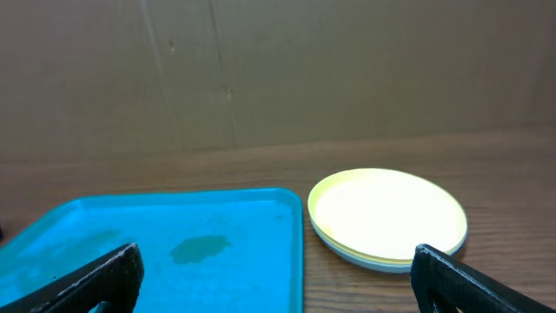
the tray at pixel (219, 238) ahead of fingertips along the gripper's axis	22.4 centimeters
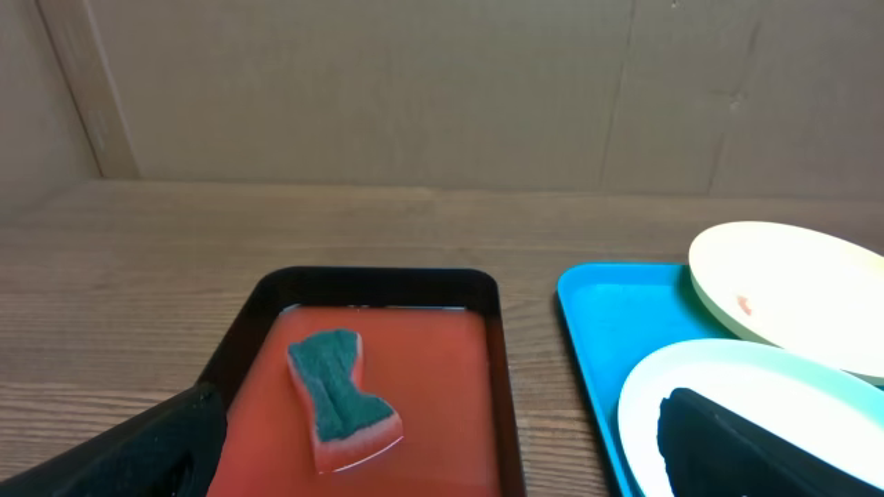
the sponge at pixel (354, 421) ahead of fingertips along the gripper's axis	11.2 centimeters
